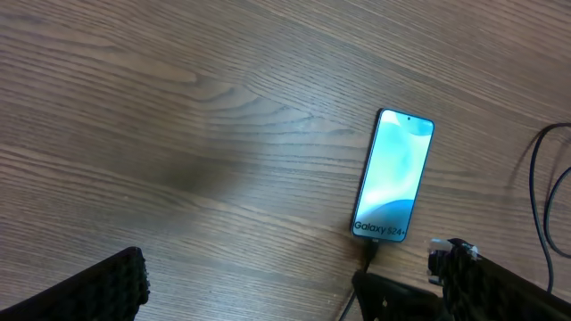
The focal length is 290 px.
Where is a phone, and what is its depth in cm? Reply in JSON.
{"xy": [401, 141], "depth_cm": 34.5}
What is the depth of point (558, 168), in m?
0.412
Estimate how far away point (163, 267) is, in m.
0.320
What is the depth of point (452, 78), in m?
0.360
